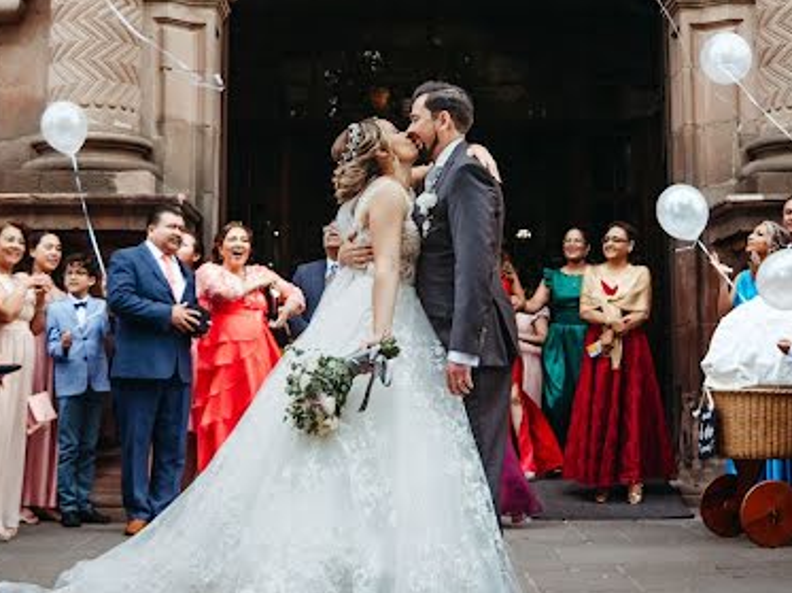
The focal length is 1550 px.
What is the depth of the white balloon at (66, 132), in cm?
918.8
